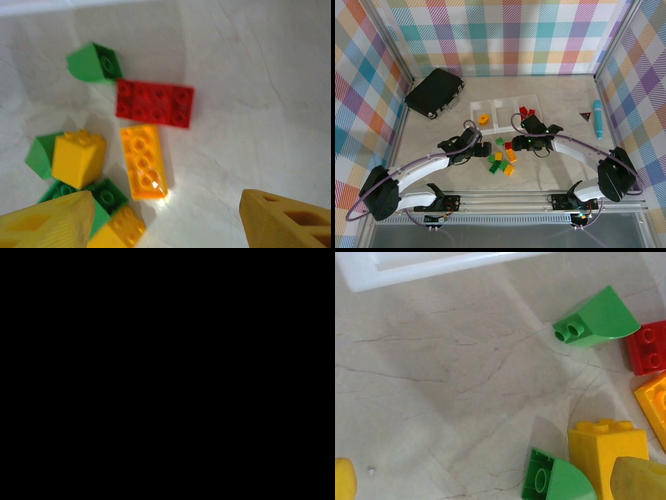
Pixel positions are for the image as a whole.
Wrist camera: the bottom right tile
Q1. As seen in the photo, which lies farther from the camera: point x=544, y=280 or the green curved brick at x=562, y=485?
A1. point x=544, y=280

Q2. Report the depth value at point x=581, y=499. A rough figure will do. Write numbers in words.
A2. fifteen centimetres

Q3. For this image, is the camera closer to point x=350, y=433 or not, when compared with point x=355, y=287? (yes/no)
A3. no

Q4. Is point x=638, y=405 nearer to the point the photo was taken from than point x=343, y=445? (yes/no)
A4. no

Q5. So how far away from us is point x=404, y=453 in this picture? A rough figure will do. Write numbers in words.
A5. sixteen centimetres

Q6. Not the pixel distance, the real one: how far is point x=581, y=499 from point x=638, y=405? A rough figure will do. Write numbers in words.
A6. nine centimetres

